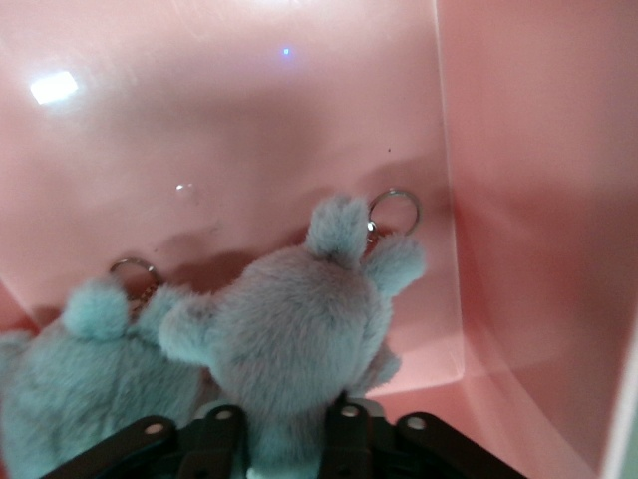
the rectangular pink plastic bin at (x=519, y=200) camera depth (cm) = 12.2
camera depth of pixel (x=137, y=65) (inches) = 5.6
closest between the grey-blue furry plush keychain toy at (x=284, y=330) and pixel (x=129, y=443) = pixel (x=129, y=443)
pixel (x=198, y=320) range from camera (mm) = 137
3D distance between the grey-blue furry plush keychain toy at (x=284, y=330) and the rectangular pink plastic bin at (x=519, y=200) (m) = 0.086
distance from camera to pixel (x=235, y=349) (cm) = 12.7
